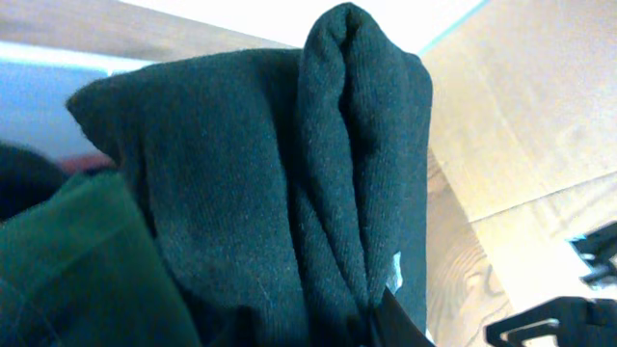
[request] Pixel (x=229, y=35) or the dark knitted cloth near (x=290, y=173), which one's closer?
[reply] It's the dark knitted cloth near (x=290, y=173).
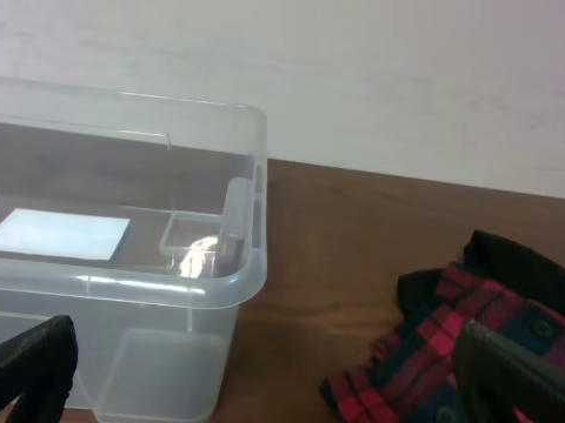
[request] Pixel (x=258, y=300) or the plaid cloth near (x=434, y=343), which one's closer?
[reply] It's the plaid cloth near (x=434, y=343).
